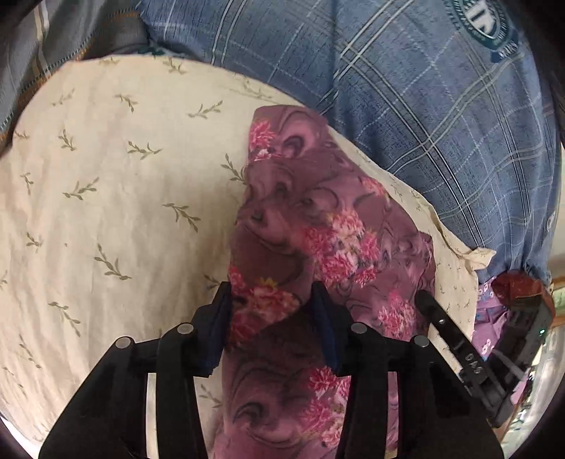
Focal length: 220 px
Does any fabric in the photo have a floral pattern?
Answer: Yes, there is fabric with flowers printed on it.
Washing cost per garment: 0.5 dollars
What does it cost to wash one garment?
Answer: 0.5 dollars
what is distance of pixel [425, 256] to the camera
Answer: Around 0.175 m.
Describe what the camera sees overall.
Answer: A black two-fingered gripper is reaching over a pile of fabrics. A mauve cloth with pink flowers lies on a cream cloth with small leafy sprigs, and blue checked fabric is bunched up behind them.
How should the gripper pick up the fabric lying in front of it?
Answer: Pinch a fold gently and lift slowly.
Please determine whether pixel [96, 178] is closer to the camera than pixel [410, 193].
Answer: Yes.
